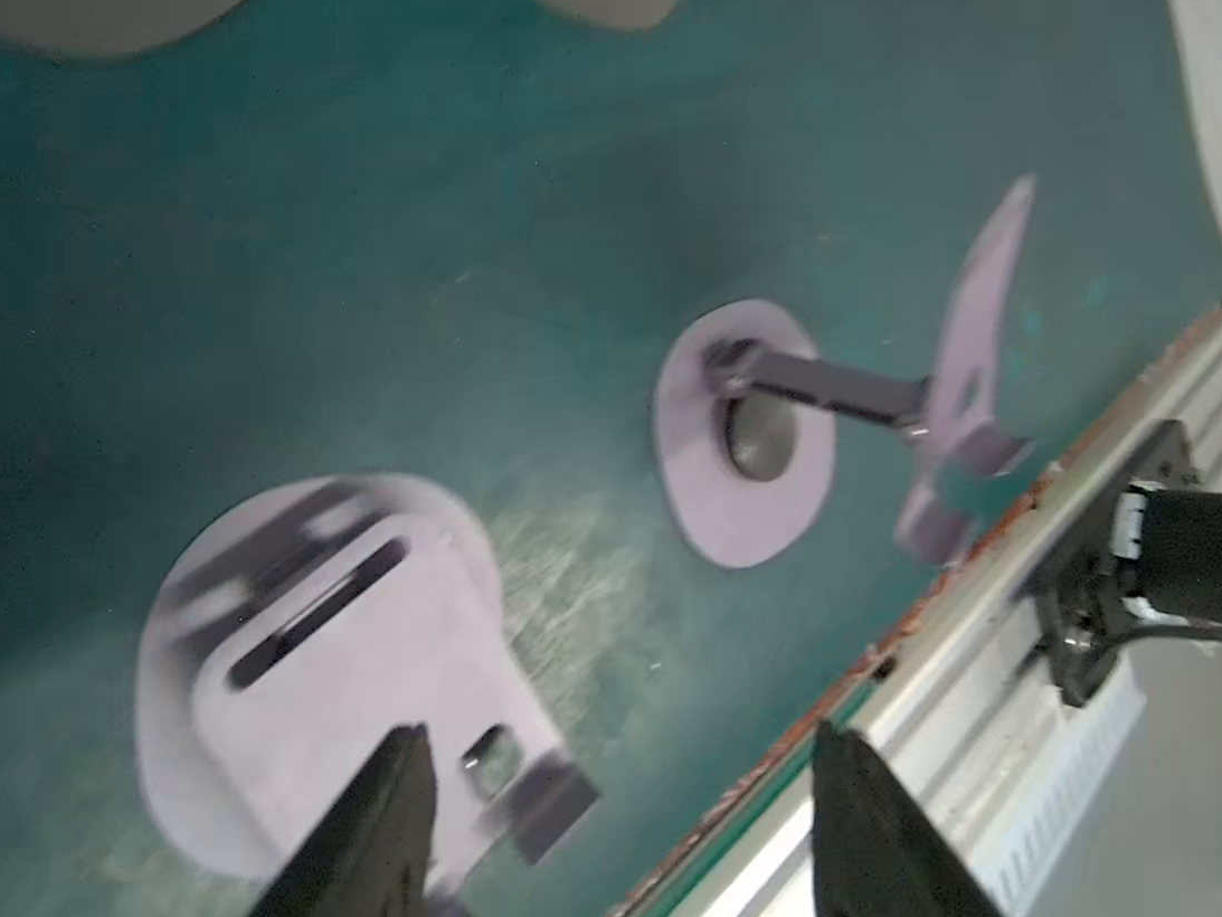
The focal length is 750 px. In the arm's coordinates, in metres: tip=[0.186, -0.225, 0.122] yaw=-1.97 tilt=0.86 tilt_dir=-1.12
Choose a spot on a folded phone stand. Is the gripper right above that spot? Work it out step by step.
Folded phone stand: at (335, 631)
Spot straight below the gripper: (380, 640)
Error right in the image ≈ -0.010 m
Error up in the image ≈ 0.003 m
Image right, in the arm's axes = (cos(yaw), sin(yaw)) = (cos(-1.97), sin(-1.97)) = (-0.389, -0.921)
Image up, in the arm's axes = (-sin(yaw), cos(yaw)) = (0.921, -0.389)
Move = error right * image right + error up * image up = -0.010 * (-0.389, -0.921) + 0.003 * (0.921, -0.389) = (0.007, 0.008) m
New position = tip + move = (0.186, -0.225) + (0.007, 0.008) = (0.193, -0.217) m
Distance to move = sqrt(0.007^2 + 0.008^2) = 0.011 m
Lined up (within 0.02 m)? 0.011 < 0.02, so yes
